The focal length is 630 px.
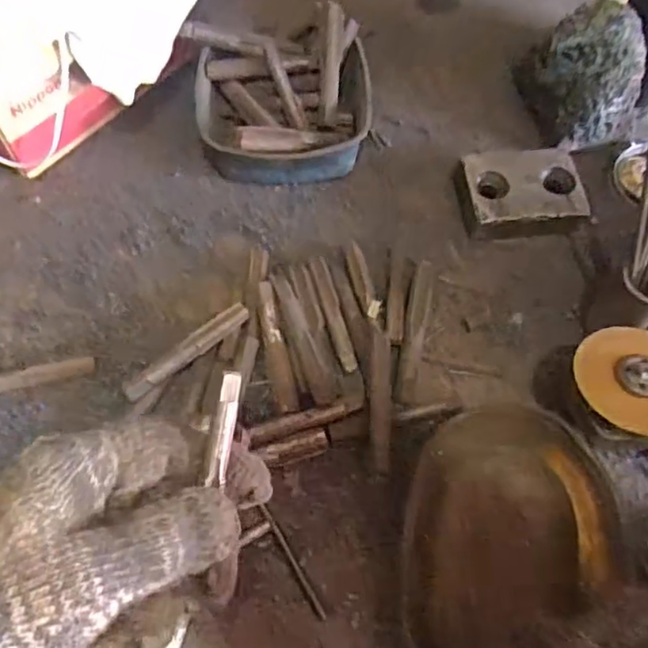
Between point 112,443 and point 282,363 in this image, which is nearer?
point 112,443

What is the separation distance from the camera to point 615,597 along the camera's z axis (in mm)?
257

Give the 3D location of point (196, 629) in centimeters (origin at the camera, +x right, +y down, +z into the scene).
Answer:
(-8.3, 19.9, 41.5)

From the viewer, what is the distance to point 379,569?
1.394ft

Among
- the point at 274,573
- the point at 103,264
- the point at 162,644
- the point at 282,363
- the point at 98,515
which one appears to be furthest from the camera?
the point at 103,264

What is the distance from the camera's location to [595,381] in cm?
40.0

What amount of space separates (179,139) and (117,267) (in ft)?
0.452

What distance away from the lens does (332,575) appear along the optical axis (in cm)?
42.9

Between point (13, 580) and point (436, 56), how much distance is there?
56.8 centimetres

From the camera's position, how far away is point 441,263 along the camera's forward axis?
52.9cm

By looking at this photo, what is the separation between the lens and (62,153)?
1.854 feet

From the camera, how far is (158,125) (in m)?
0.584

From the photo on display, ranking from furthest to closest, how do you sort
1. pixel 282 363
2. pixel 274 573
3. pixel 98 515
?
pixel 282 363, pixel 274 573, pixel 98 515

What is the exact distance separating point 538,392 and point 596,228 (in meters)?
0.165

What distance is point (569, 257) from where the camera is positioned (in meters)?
0.524

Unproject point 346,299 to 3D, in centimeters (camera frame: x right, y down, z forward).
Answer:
(1.8, -2.0, 51.4)

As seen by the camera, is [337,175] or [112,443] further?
[337,175]

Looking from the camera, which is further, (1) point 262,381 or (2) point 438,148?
(2) point 438,148

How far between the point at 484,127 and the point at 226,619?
46.1 cm

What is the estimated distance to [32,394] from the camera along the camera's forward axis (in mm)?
484

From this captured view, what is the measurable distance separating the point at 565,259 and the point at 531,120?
0.145 metres

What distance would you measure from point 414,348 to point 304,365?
8.7 centimetres

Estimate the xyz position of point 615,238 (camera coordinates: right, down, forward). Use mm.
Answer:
(248, -73, 543)
